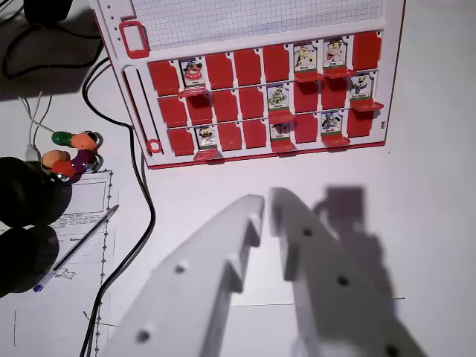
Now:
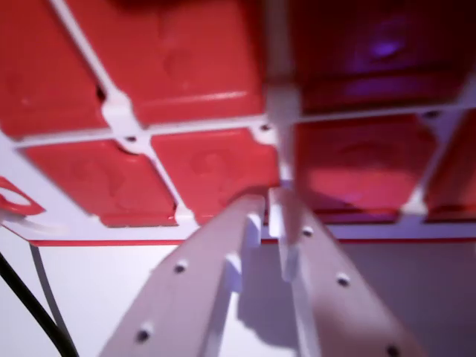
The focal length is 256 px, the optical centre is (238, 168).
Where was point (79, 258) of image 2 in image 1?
[159, 174]
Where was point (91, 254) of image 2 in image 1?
[163, 172]
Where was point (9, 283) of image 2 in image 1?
[137, 178]
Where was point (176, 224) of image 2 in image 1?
[192, 154]
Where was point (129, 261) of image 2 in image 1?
[175, 173]
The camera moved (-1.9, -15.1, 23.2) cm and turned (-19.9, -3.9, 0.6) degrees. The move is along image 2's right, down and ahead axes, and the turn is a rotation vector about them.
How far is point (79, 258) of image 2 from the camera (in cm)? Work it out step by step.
In image 1: (159, 174)
Lens distortion: small
Without the rotation = (159, 174) rotated by (19.9, 3.9, -0.6) degrees = (174, 84)
Parallax in y = 84 - 258 = -174 px
Pixels from centre = 84 - 168 = -84 px
Depth = (focal length × move down - pixels from centre × move ahead) / parallax = (256 × (-15.1) - (-84) × 23.2) / (-174) = (-3865.6 - (-1948.8)) / (-174) = -1916.8 / (-174) = 11.0 cm
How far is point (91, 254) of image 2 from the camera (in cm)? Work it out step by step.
In image 1: (163, 172)
Lens distortion: small
Without the rotation = (163, 172) rotated by (19.9, 3.9, -0.6) degrees = (178, 81)
Parallax in y = 81 - 254 = -173 px
Pixels from centre = 81 - 168 = -87 px
Depth = (focal length × move down - pixels from centre × move ahead) / parallax = (256 × (-15.1) - (-87) × 23.2) / (-173) = (-3865.6 - (-2018.4)) / (-173) = -1847.2 / (-173) = 10.7 cm
